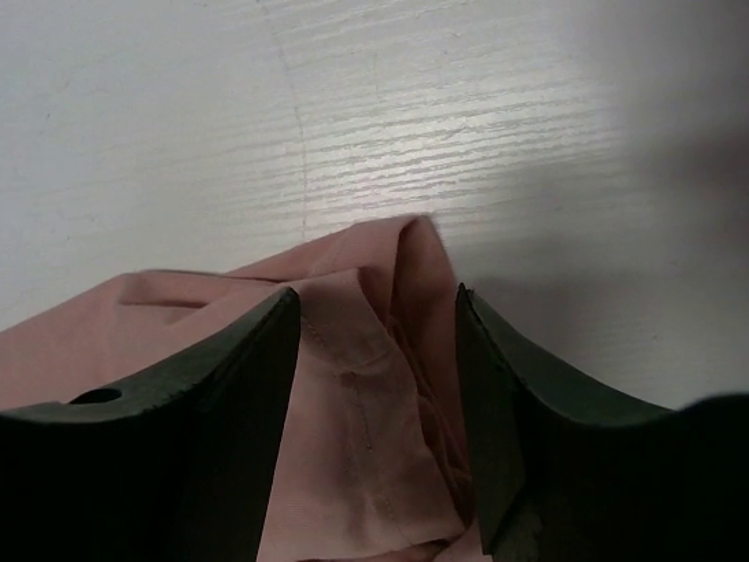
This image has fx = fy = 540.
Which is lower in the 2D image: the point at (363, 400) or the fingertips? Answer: the point at (363, 400)
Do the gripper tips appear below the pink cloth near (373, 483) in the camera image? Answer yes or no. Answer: no
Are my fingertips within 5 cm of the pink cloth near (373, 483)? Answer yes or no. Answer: no
